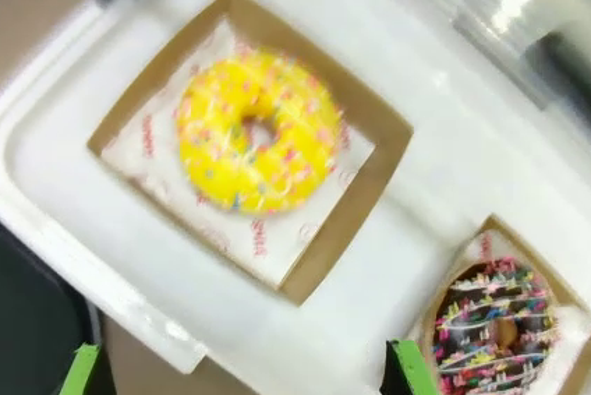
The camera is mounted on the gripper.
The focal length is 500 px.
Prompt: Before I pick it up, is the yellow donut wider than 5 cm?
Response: Yes

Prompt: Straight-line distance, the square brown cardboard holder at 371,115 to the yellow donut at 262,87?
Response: About 7.2 cm

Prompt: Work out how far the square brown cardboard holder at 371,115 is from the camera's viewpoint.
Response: About 30.1 cm

